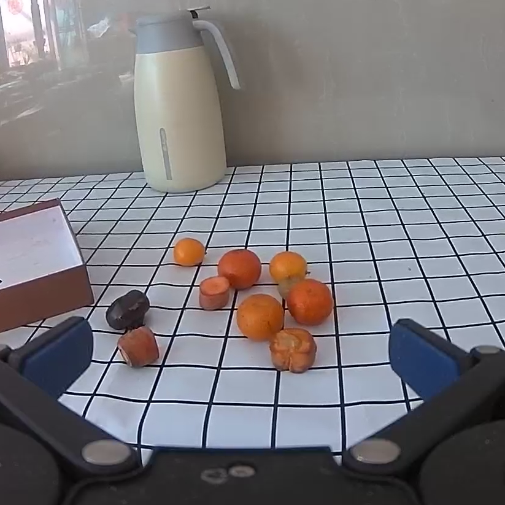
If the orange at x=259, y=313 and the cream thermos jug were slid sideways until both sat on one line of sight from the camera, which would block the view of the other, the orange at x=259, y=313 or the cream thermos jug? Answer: the orange
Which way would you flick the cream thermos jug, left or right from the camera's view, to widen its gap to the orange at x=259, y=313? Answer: left
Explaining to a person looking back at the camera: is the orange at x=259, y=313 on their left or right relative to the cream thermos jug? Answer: left
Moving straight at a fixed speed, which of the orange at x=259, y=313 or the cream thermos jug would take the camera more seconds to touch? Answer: the cream thermos jug
